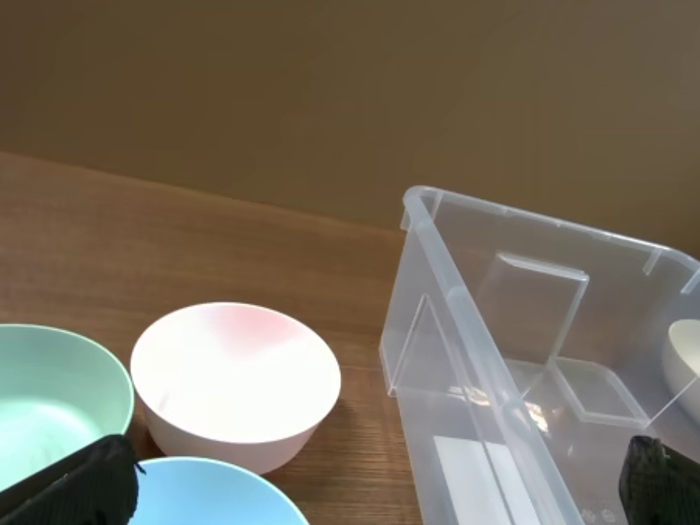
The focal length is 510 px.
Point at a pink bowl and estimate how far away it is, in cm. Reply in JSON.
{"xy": [234, 368], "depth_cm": 34.4}
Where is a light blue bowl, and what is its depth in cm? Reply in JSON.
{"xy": [213, 514], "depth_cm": 23.9}
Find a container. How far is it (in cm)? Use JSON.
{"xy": [542, 365], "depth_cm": 47.7}
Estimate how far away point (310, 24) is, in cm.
51.0
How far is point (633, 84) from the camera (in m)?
0.592
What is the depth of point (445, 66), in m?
0.551
